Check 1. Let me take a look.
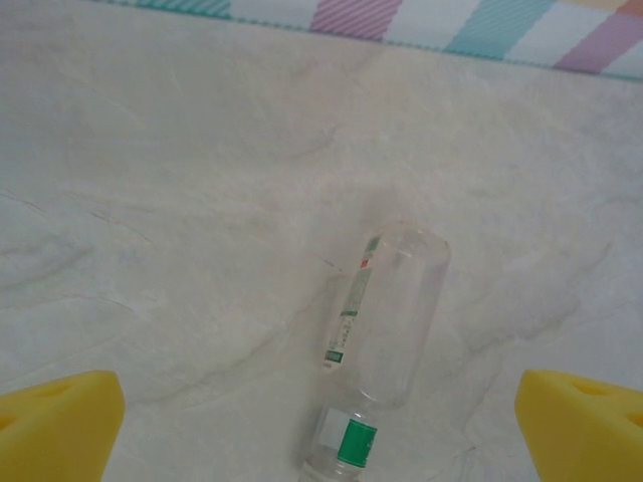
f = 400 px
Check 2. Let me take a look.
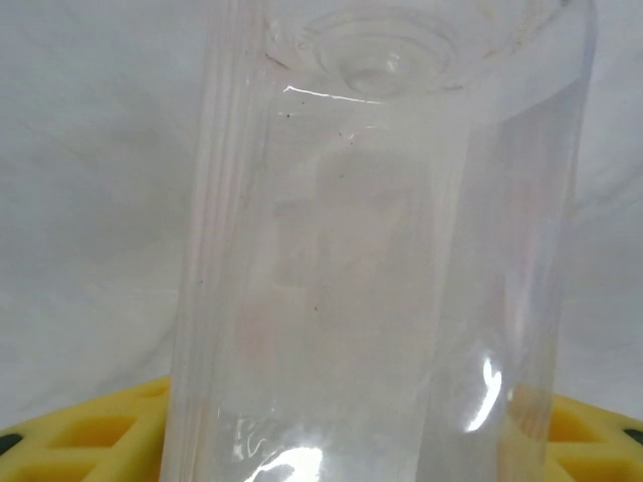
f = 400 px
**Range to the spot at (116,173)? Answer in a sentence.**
It's roughly 20.7 centimetres from the lens.

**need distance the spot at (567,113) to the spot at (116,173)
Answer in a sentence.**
I'd say 28.2 centimetres.

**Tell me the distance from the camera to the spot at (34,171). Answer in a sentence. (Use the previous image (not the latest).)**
I'd estimate 30.0 centimetres.

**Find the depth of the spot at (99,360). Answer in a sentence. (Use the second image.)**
The camera is 19.2 centimetres from the spot at (99,360).

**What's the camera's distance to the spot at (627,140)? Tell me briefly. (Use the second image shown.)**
Depth: 25.5 centimetres.

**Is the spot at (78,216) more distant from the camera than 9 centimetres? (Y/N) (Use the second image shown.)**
Y

